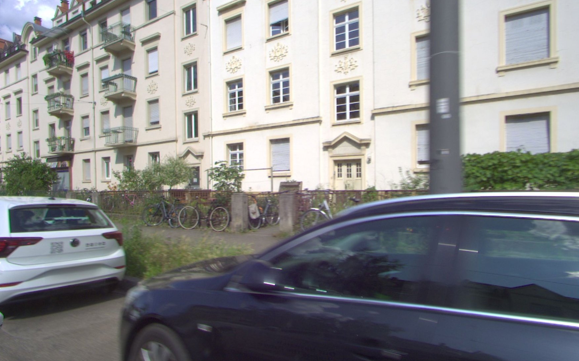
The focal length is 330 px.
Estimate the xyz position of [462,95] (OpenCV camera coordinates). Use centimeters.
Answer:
(171, -81, 324)

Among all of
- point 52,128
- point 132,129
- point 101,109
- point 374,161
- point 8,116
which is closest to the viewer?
point 374,161

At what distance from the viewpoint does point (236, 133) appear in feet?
56.6

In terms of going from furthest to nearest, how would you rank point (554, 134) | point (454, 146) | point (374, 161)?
point (374, 161)
point (554, 134)
point (454, 146)

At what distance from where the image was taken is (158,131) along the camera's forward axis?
20.8m

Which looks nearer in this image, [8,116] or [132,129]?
[132,129]

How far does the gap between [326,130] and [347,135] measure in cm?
113

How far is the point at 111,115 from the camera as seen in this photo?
23.7 m

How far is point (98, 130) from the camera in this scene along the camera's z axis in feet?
81.0

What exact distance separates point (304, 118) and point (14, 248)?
12.4 meters

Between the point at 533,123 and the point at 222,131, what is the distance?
13.6 metres

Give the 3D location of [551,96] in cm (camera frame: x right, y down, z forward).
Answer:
(823, -254, 1022)

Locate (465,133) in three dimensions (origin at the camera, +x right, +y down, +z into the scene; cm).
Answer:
(177, -46, 327)

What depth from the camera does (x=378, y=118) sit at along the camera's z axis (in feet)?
43.2

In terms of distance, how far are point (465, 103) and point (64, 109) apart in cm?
3028

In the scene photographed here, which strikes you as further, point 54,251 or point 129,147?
point 129,147

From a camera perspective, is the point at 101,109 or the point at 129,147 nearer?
the point at 129,147

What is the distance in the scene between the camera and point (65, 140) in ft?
90.8

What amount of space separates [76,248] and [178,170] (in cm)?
992

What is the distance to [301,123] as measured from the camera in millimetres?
15056

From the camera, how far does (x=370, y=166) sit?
13465 millimetres

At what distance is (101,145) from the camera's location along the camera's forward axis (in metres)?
24.5

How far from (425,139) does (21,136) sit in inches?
1500
